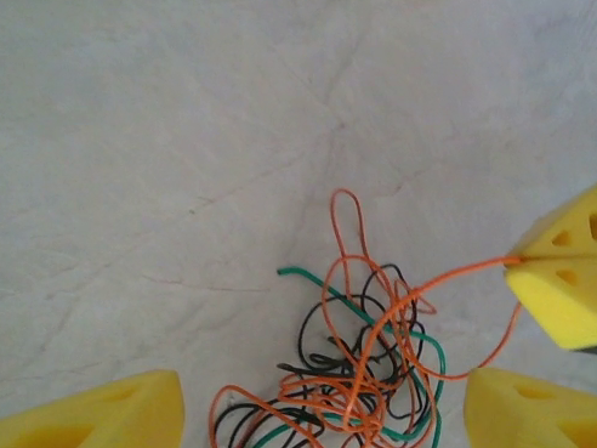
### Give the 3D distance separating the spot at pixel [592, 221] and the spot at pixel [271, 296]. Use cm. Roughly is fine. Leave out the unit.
14

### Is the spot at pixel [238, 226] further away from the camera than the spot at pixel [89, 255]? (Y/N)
Y

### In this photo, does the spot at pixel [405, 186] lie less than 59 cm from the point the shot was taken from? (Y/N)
Y

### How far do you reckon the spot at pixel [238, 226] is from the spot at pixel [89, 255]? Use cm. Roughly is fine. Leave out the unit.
7

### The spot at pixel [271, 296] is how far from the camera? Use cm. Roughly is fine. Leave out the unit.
23

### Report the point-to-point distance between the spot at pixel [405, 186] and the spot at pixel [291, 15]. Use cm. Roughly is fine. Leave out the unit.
12

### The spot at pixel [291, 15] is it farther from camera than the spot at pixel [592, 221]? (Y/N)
Y

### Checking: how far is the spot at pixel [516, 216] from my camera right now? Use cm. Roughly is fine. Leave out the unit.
37

